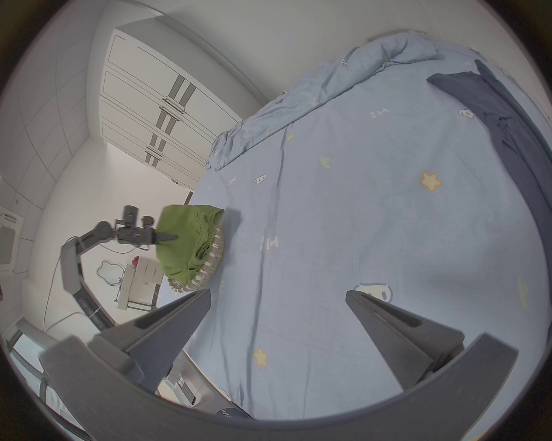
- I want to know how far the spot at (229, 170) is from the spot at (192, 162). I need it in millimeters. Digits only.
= 1281
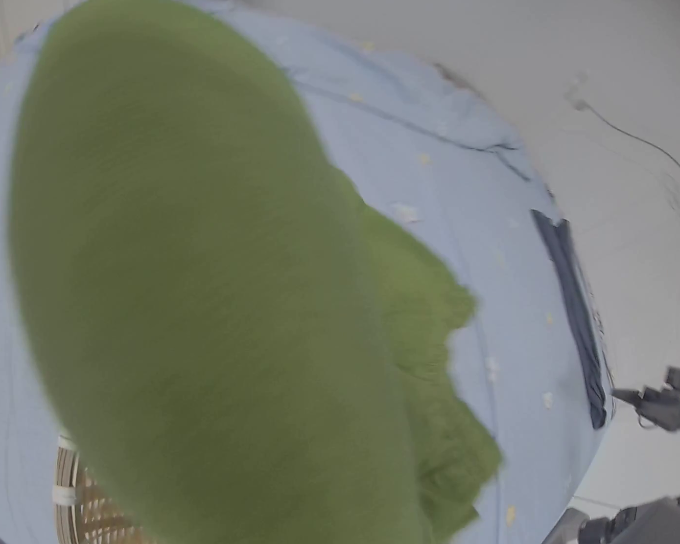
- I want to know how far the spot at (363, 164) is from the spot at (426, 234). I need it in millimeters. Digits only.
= 141
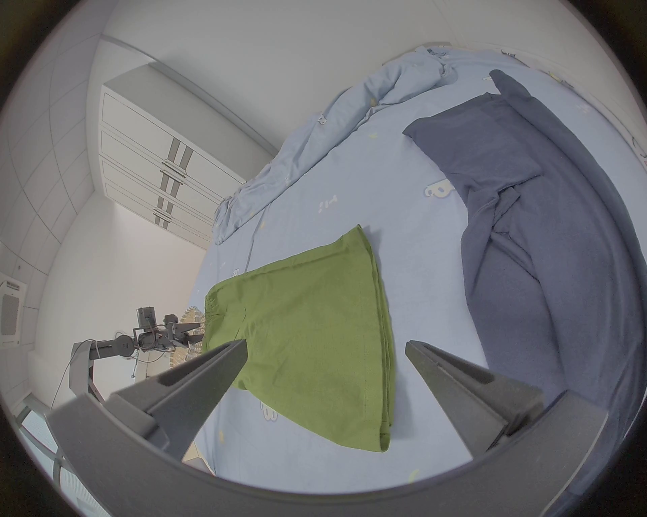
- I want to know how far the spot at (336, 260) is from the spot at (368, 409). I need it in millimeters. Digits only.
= 195
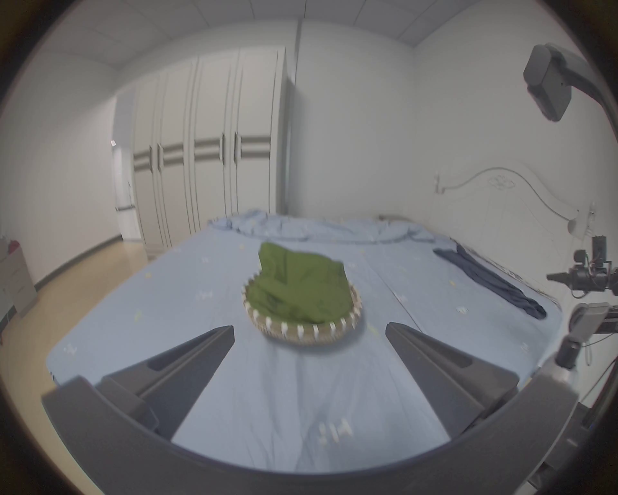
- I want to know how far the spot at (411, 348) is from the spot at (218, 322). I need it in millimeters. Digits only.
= 411
